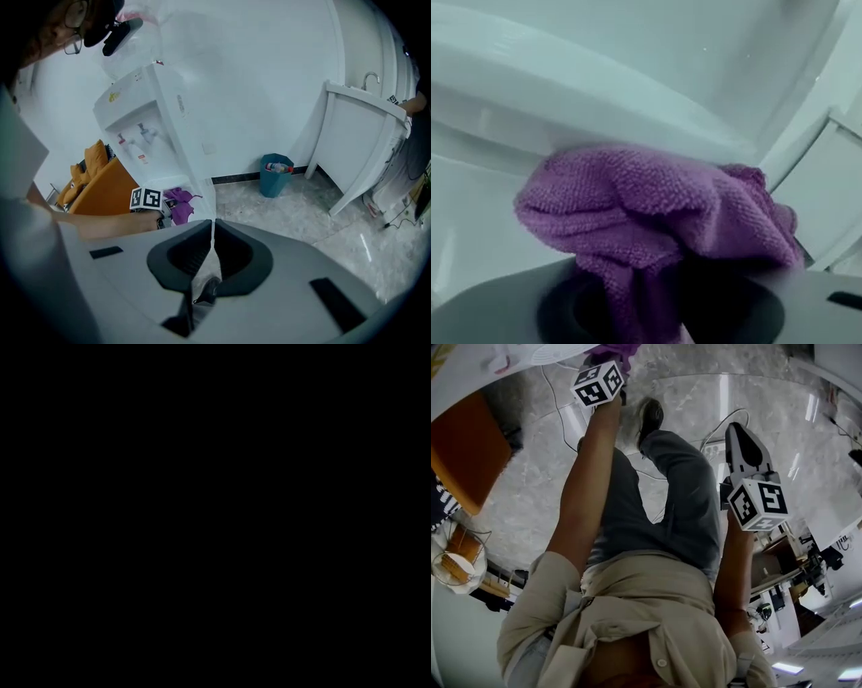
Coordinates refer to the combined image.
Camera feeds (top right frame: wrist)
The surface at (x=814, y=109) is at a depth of 62.3 centimetres.
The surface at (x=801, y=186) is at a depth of 79.3 centimetres.
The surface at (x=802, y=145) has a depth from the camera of 76.4 centimetres.
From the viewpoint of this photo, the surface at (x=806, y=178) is 77.4 centimetres away.
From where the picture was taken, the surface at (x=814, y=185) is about 73.6 centimetres away.
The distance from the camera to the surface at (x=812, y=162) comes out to 75.0 centimetres.
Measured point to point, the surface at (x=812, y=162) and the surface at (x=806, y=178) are 8.9 centimetres apart.
